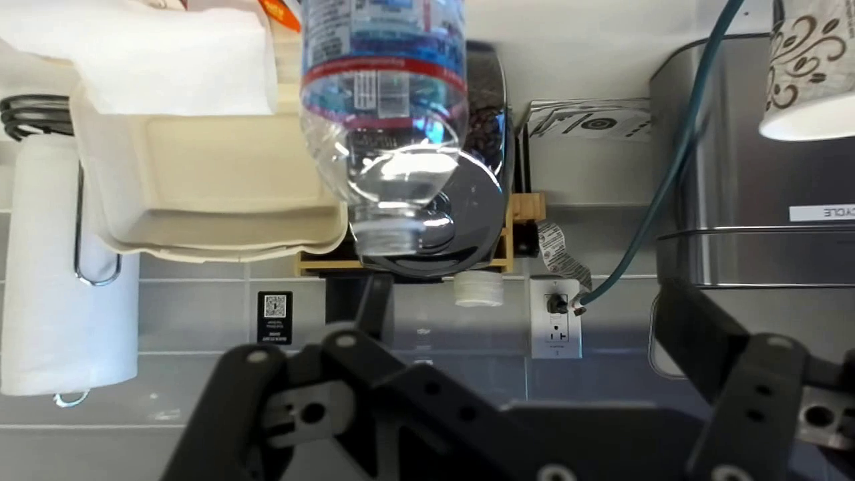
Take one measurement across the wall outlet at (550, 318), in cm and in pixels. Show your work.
True size ≈ 6.8 cm
Opposite edges: (530, 319), (580, 317)
Size in pixels = √((580 - 530)² + (319 - 317)²) = 50 px
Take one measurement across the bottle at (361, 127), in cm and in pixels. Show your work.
True size ≈ 5.9 cm
Opposite edges: (302, 127), (465, 127)
Size in pixels = 465 - 302 = 163 px
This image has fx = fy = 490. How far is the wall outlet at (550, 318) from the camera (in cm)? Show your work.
Depth = focal length × true size / size in pixels = 490 × 6.8 / 50 = 66.6 cm
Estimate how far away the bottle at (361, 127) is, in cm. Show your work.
Depth = focal length × true size / size in pixels = 490 × 5.9 / 163 = 17.7 cm
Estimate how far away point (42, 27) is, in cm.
32.2
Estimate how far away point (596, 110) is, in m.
0.576
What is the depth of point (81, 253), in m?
0.541
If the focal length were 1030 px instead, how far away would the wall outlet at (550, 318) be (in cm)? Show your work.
Depth = focal length × true size / size in pixels = 1030 × 6.8 / 50 = 140.1 cm
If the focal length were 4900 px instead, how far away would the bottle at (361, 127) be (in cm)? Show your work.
Depth = focal length × true size / size in pixels = 4900 × 5.9 / 163 = 177.4 cm
